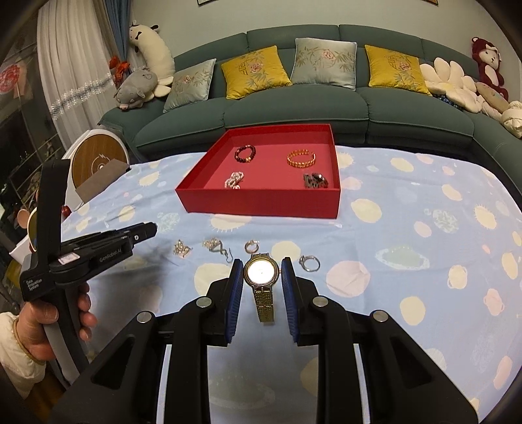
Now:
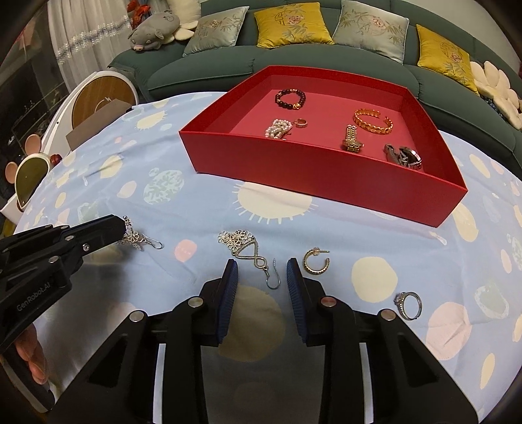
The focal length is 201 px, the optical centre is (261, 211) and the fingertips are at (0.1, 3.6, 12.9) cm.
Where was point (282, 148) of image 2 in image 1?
[235, 192]
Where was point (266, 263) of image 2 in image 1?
[226, 251]
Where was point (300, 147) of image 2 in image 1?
[246, 190]
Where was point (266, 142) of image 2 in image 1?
[225, 191]
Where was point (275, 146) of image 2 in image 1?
[231, 192]
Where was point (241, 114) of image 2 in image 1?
[212, 171]
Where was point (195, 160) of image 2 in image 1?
[186, 206]
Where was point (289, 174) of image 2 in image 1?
[240, 206]
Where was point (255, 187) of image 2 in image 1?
[220, 216]
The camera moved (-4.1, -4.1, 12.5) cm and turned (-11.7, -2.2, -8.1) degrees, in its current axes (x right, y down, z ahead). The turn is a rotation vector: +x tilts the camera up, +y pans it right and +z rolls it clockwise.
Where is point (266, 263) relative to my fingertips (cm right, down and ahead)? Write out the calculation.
Match in image 1: (226, 251)
Lens distortion: small
Without the rotation = (226, 251) rotated by (11.7, 2.2, 8.1) degrees = (232, 205)
Shift in y = 205 - 263 = -58 px
Pixels from centre = 205 - 211 = -6 px
Depth = (focal length * move down - pixels from centre * move ahead) / shift = (201 * (-4.1) - (-6) * 12.5) / (-58) = (-824.1 - (-75)) / (-58) = -749.1 / (-58) = 12.9 cm
Right of the camera = (x - centre x) * depth / focal length = (266 - 261) * 12.9 / 201 = 0.3 cm
Down from the camera = (y - centre y) * depth / focal length = (263 - 211) * 12.9 / 201 = 3.3 cm
From the fingertips = (right, down, depth) - fingertips = (0.3, 3.3, 12.9) - (0.1, 3.6, 12.9) = (0.2, -0.3, 0.0) cm
Between the fingers? yes
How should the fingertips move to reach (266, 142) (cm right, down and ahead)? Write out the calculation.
Match in image 1: (225, 191)
Lens distortion: too large to triangulate
Depth ~ 13.3 cm
Right of the camera ~ 0.4 cm
Down from the camera ~ -4.7 cm
From the fingertips = (right, down, depth) - fingertips = (0.4, -4.7, 13.3) - (0.1, 3.6, 12.9) = (0.3, -8.3, 0.4) cm
Between the fingers? no
